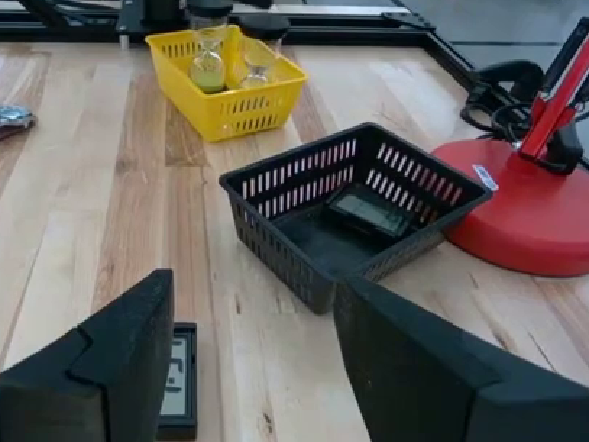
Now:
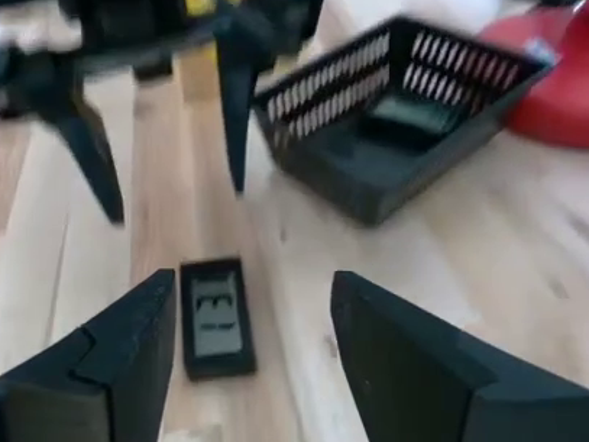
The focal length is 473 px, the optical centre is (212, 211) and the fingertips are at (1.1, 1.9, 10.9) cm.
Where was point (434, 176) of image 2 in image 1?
[383, 274]
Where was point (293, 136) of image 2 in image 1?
[260, 216]
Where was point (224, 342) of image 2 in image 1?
[171, 404]
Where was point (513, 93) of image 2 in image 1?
[457, 211]
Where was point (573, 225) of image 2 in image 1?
[496, 335]
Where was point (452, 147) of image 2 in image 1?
[402, 250]
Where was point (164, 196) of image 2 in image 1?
[132, 253]
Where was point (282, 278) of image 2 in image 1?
[232, 350]
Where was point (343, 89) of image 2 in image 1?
[311, 180]
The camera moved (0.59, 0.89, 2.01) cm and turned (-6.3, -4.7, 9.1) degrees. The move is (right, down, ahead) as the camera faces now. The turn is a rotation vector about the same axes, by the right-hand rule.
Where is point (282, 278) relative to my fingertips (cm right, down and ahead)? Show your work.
Match in image 1: (232, 350)
Lens distortion: small
With the camera's turn undone = (232, 350) rotated by (6.3, 4.7, -9.1) degrees = (287, 288)
Parallax in y = 288 − 278 = 10 px
Pixels from centre = 288 − 211 = 77 px
Depth = (focal length × move down − pixels from centre × move ahead) / parallax = (473 × 0.89 − 77 × 2.01) / 10 = (420.97 − 154.77) / 10 = 266.2 / 10 = 26.6 cm
Right of the camera = (x − centre x) × depth / focal length = (282 − 212) × 26.6 / 473 = 3.9 cm
Down from the camera = (y − centre y) × depth / focal length = (278 − 211) × 26.6 / 473 = 3.8 cm
From the fingertips = (right, down, depth) − fingertips = (3.9, 3.8, 26.6) − (1.1, 1.9, 10.9) = (2.8, 1.9, 15.7) cm
Is that point where the fingertips would close? no
